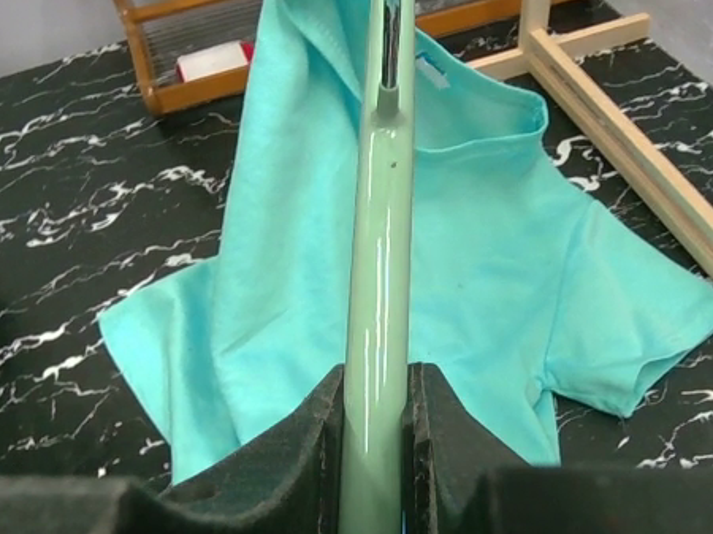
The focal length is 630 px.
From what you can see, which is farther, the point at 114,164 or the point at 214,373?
the point at 114,164

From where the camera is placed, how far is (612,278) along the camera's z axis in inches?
17.36

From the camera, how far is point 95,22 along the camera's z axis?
76.9 centimetres

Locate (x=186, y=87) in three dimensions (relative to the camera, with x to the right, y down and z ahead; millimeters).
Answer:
(-162, -171, 627)

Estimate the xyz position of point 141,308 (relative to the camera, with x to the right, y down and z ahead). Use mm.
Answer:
(-158, 31, 477)

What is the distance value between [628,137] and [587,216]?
0.236 feet

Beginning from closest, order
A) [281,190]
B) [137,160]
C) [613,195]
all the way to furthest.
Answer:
1. [281,190]
2. [613,195]
3. [137,160]

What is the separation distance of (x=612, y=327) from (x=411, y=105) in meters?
0.322

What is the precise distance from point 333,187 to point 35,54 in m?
0.561

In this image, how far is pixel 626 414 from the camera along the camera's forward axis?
1.228 feet

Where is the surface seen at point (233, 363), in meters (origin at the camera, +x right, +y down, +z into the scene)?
(-0.077, 0.062, 0.401)

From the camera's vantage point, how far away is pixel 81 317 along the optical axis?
0.501 meters

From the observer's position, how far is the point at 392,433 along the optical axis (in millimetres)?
109

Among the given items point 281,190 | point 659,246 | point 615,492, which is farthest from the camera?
point 659,246

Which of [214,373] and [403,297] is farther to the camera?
[214,373]

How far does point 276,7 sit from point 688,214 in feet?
1.054

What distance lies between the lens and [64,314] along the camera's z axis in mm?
505

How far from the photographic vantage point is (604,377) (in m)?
0.383

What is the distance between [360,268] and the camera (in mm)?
122

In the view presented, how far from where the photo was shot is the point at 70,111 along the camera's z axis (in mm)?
671

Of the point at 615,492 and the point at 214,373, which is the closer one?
the point at 615,492

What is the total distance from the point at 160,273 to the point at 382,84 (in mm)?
416
